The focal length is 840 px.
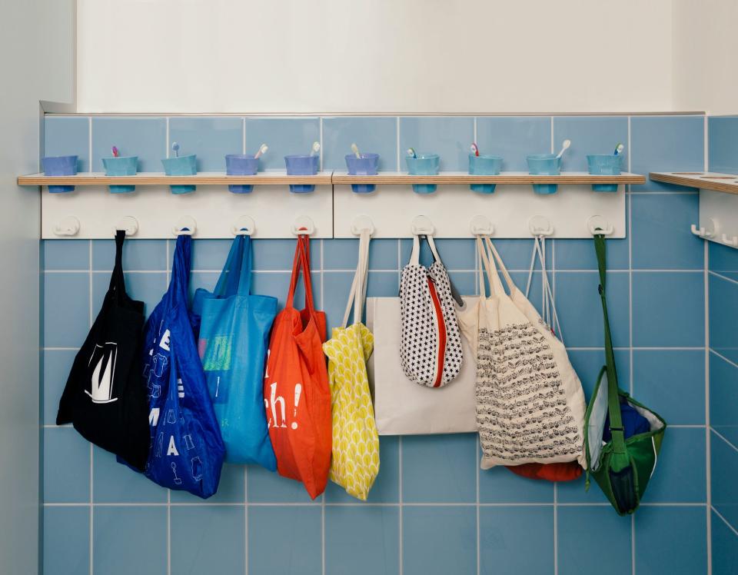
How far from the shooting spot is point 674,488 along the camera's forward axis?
1.91 meters

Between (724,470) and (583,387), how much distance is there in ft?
1.11

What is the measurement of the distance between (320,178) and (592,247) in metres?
0.63

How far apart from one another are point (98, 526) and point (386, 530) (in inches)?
26.0

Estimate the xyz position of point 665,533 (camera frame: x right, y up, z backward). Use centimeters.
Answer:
(68, -56, -192)

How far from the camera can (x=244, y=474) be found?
1.91m

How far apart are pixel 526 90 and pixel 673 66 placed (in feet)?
1.11

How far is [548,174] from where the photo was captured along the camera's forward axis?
1.78 m

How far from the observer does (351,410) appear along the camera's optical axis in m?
1.79

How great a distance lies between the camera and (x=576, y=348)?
1.90m

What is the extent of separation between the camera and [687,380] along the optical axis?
1.90 m

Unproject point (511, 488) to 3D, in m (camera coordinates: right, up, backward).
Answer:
(0.33, -0.46, -1.92)

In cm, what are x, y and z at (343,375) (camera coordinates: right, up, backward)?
(-5, -19, -179)

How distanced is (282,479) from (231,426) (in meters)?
0.22

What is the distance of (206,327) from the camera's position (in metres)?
1.81

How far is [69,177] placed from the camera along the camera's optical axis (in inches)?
68.8

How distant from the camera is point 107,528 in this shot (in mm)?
1923

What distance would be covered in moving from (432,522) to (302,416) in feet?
1.41
